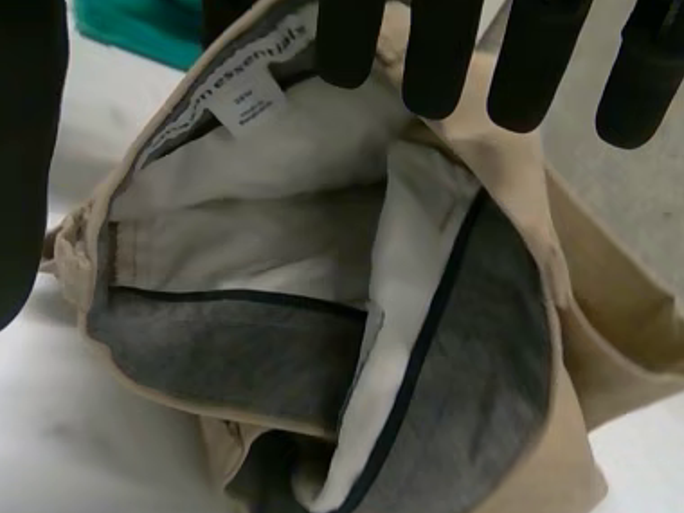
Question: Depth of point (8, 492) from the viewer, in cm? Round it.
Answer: Around 22 centimetres.

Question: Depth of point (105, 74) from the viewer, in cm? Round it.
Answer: Around 51 centimetres.

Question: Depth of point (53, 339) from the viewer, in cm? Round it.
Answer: Around 28 centimetres.

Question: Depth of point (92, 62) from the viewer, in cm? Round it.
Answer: Around 52 centimetres.

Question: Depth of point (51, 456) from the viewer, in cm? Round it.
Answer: Around 23 centimetres.

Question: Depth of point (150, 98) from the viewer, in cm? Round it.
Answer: Around 53 centimetres.

